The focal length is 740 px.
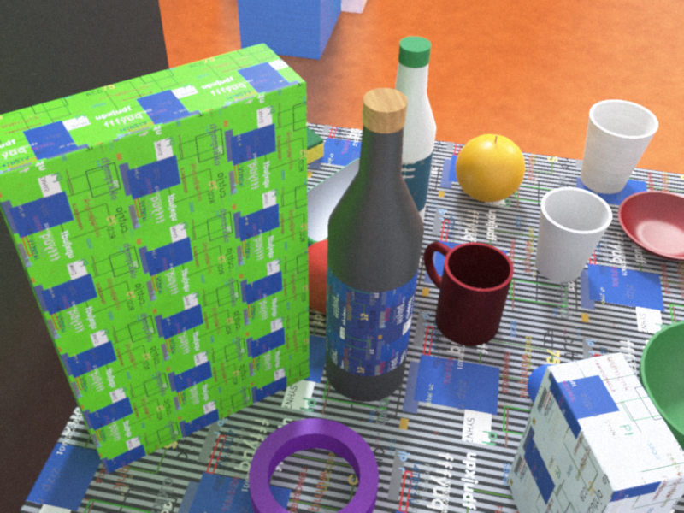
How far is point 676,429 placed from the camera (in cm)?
61.5

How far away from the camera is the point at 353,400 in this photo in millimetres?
689

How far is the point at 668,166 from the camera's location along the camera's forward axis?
2.292m

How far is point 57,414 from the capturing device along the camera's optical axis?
2.764 feet

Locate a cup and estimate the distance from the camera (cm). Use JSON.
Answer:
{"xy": [613, 150], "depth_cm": 85.9}

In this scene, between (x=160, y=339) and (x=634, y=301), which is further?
(x=634, y=301)

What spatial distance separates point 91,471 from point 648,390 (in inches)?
18.98

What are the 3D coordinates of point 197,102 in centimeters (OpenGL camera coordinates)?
(-9.0, 9.6, -46.1)

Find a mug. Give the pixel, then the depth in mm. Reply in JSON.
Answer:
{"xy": [462, 303], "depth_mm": 699}

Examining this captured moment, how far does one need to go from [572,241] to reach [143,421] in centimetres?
44.6

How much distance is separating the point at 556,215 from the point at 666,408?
0.757ft

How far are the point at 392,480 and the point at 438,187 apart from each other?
15.80 inches

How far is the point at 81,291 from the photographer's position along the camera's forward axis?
1.604 feet

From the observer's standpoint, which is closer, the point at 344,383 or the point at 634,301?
the point at 344,383

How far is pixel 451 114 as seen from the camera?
2463 mm

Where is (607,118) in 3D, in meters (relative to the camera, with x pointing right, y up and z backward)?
(0.324, 0.168, -0.906)

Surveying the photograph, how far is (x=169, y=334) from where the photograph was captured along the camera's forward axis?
562mm

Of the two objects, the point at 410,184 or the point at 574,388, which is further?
the point at 410,184

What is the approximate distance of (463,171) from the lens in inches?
33.94
